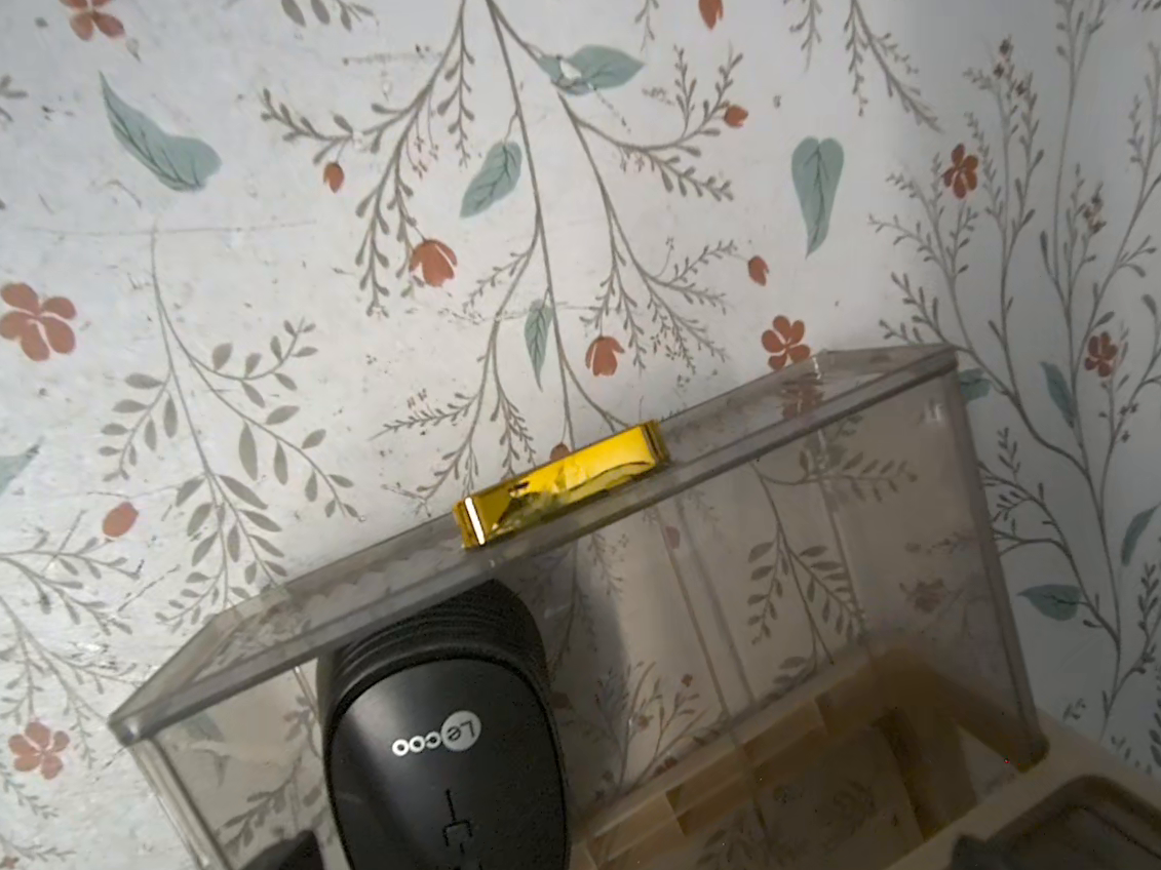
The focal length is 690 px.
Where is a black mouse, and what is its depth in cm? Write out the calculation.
Location: (443, 763)
Endpoints: (326, 782), (558, 745)
Span in the image = sqrt((558 - 326)^2 + (782 - 745)^2) = 235 px
Real span: about 5.4 cm
Depth = focal length * real span / span in the image = 690 * 5.4 / 235 = 15.9 cm
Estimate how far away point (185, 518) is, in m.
0.182
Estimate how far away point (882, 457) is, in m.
0.240
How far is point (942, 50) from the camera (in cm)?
22.0
